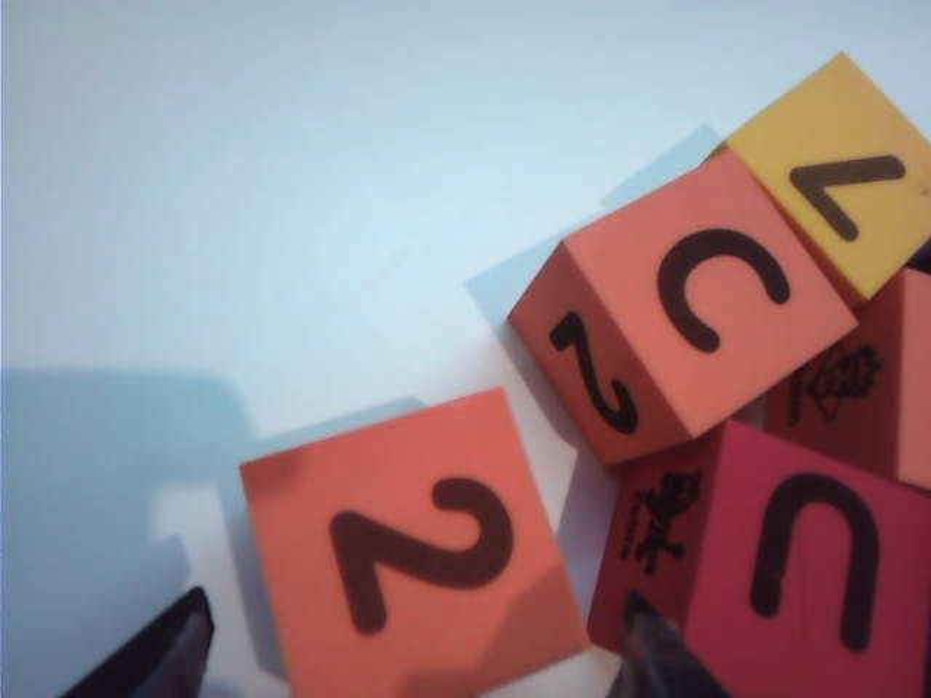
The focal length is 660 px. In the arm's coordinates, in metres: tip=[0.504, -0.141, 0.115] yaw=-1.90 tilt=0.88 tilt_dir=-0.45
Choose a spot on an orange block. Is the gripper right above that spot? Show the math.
Orange block: at (418, 582)
Going straight down, the gripper lands at: (405, 613)
Gap right in the image: about 0.002 m
Gap up in the image: about 0.005 m
Image right, in the arm's axes = (cos(yaw), sin(yaw)) = (cos(-1.90), sin(-1.90)) = (-0.323, -0.946)
Image up, in the arm's axes = (-sin(yaw), cos(yaw)) = (0.946, -0.323)
Move = gap right * image right + gap up * image up = 0.002 * (-0.323, -0.946) + 0.005 * (0.946, -0.323) = (0.004, -0.004) m
Target = tip + move = (0.504, -0.141) + (0.004, -0.004) = (0.508, -0.145) m
Distance to move = sqrt(0.004^2 + (-0.004)^2) = 0.006 m
Lined up (within 0.02 m)? 0.006 < 0.02, so yes
